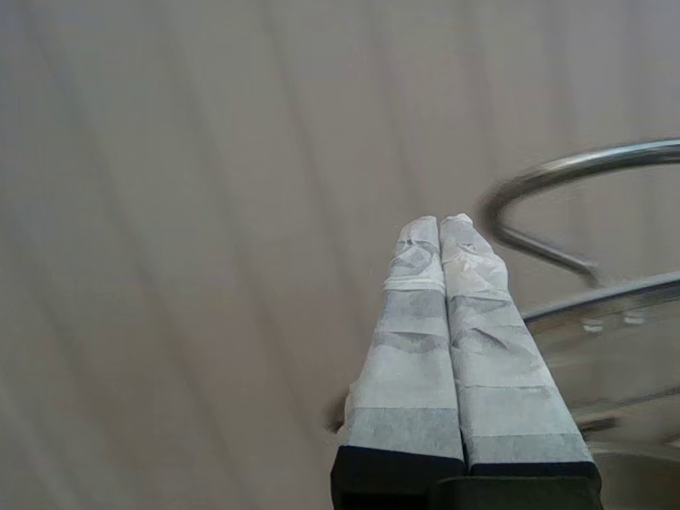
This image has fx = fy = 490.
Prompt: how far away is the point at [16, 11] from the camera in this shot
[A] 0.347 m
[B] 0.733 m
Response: [A] 0.347 m

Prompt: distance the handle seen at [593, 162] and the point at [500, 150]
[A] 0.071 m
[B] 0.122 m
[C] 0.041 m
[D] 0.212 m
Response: [D] 0.212 m

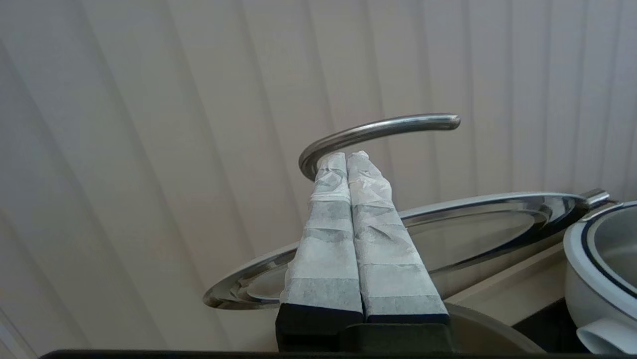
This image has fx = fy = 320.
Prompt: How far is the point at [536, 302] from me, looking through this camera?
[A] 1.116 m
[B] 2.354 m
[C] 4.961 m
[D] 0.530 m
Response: [D] 0.530 m

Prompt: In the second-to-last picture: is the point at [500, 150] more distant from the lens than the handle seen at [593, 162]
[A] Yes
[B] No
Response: [A] Yes

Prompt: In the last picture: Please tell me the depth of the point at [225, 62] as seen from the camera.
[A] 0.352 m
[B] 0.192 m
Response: [A] 0.352 m

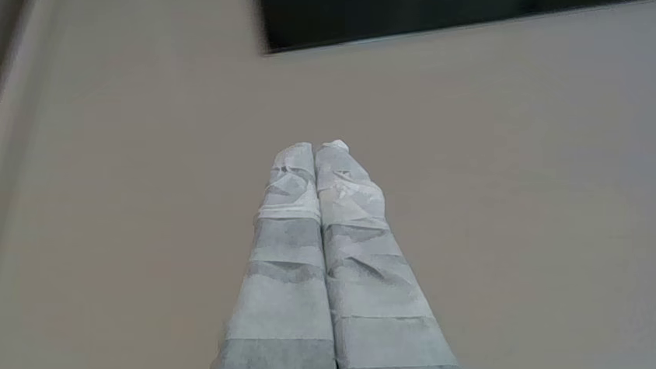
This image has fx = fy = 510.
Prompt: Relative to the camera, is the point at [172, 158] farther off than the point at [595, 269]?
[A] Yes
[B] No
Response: [A] Yes

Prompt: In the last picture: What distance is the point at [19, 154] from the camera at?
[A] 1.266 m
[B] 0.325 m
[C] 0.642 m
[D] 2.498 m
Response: [B] 0.325 m

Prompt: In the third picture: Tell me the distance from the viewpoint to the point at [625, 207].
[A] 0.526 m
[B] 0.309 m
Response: [B] 0.309 m

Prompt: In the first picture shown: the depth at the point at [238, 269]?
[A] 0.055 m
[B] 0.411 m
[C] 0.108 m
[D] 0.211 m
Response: [B] 0.411 m

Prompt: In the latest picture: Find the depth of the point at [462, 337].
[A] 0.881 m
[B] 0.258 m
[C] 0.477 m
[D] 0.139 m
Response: [B] 0.258 m

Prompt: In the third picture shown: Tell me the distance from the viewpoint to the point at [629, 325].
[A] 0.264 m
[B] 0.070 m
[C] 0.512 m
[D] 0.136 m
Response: [A] 0.264 m

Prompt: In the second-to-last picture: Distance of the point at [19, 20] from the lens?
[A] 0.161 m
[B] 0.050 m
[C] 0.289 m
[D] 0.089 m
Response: [C] 0.289 m

